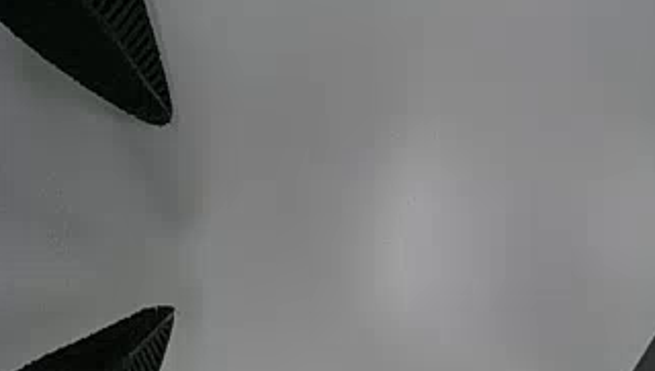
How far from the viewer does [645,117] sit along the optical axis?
0.284 meters

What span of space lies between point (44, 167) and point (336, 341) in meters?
0.179

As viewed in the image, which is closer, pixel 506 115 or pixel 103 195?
pixel 103 195

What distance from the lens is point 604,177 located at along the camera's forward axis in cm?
29.5

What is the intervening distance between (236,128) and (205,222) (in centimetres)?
4.5

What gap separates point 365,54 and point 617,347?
43.7cm

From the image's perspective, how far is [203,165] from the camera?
18.7 cm

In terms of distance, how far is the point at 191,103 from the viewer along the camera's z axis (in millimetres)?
174

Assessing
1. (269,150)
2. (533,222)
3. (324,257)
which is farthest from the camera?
(533,222)

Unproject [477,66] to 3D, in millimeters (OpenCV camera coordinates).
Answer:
(74, -58, 215)

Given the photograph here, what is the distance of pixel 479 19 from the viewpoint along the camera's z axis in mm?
204

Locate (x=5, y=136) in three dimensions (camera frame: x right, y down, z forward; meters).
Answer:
(-0.111, -0.017, 0.157)

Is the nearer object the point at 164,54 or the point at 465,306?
the point at 164,54

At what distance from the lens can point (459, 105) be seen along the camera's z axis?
222mm

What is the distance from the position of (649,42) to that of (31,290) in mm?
343

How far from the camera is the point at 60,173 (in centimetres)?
16.9

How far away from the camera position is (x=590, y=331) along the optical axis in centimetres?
39.3

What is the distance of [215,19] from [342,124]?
6.9 cm

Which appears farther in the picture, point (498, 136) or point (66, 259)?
point (498, 136)

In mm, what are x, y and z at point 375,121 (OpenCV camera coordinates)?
(23, -30, 208)

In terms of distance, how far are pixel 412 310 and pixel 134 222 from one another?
6.90 inches

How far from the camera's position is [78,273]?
18.8cm

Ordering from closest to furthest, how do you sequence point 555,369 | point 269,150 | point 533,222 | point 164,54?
point 164,54, point 269,150, point 533,222, point 555,369
